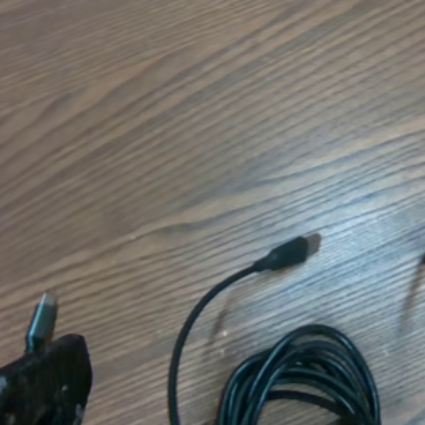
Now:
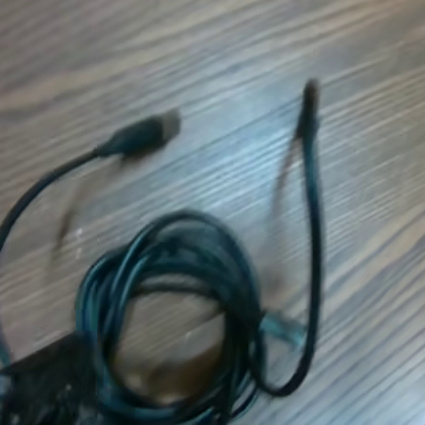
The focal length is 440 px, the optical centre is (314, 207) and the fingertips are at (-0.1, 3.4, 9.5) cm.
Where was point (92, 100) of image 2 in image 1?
[248, 219]
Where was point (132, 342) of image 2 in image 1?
out of view
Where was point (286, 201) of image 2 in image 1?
[411, 323]
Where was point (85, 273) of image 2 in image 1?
[227, 371]
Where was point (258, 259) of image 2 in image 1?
[380, 377]
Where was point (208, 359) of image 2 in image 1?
out of view
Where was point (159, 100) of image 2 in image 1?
[303, 222]
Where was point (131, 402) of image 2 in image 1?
out of view
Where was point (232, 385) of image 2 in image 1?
out of view
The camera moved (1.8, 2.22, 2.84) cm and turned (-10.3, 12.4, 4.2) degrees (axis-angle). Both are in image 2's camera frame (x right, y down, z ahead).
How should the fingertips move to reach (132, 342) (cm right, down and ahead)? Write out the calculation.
In image 1: out of view, so can't triangulate
Depth ≈ 23.4 cm
Right of the camera ≈ -9.8 cm
Down from the camera ≈ 7.3 cm
From the fingertips = (right, down, depth) - fingertips = (-9.8, 7.3, 23.4) - (-0.1, 3.4, 9.5) = (-9.7, 3.9, 13.9) cm
Between the fingers? no
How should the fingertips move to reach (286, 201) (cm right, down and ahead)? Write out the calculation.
In image 1: (411, 323)
Lens distortion: small
With the camera's turn undone = (411, 323) rotated by (10.3, -12.4, -4.2) degrees = (318, 236)
Parallax in y = 236 - 201 = 35 px
Pixels from centre = 236 - 207 = 29 px
Depth = (focal length × move down - pixels from centre × move ahead) / parallax = (440 × 2.22 - 29 × 2.84) / 35 = (976.8 - 82.36) / 35 = 894.44 / 35 = 25.6 cm
Right of the camera = (x - centre x) × depth / focal length = (286 - 314) × 25.6 / 440 = -1.6 cm
Down from the camera = (y - centre y) × depth / focal length = (201 - 207) × 25.6 / 440 = -0.3 cm
From the fingertips = (right, down, depth) - fingertips = (-1.6, -0.3, 25.6) - (-0.1, 3.4, 9.5) = (-1.5, -3.7, 16.1) cm
Between the fingers? no
